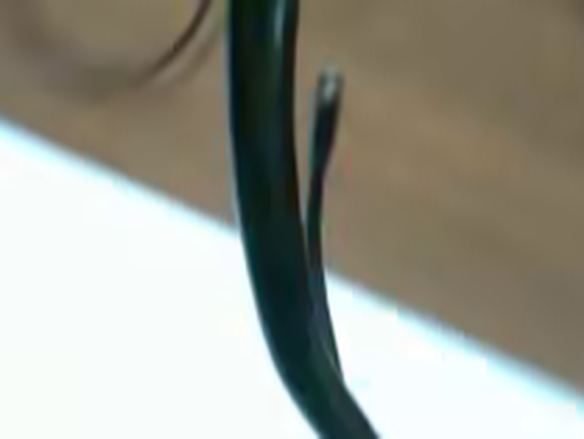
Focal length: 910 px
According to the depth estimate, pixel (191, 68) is 53.7 cm from the camera.
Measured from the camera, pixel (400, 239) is 57.3 cm away.
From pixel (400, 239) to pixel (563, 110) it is 12.6 cm.
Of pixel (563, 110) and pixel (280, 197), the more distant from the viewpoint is pixel (563, 110).
